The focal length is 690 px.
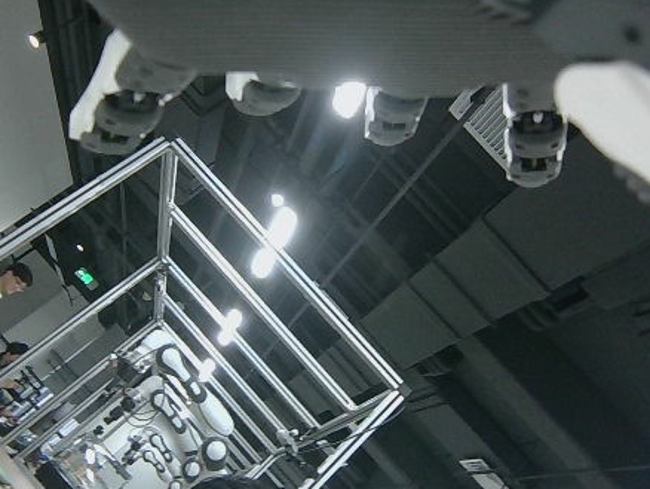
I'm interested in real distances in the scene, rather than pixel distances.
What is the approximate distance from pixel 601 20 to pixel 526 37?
0.02m

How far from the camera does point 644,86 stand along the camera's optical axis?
0.294 ft

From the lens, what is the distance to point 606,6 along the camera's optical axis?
8.0cm

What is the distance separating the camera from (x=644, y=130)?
94 millimetres

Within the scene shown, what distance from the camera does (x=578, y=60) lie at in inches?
3.71

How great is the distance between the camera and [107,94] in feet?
0.60

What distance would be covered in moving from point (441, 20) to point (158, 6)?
41 millimetres

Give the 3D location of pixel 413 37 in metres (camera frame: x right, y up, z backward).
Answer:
(0.013, 0.031, -0.102)

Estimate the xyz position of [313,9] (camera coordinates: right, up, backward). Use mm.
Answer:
(-2, 33, -97)

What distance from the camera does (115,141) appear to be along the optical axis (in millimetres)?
202

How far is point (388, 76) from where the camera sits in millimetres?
114

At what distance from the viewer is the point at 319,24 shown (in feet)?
0.33

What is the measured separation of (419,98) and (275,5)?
0.364 feet

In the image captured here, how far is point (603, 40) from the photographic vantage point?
85 mm

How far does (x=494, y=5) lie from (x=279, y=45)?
3.5 cm

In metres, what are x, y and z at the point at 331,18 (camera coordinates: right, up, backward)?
(0.001, 0.032, -0.099)
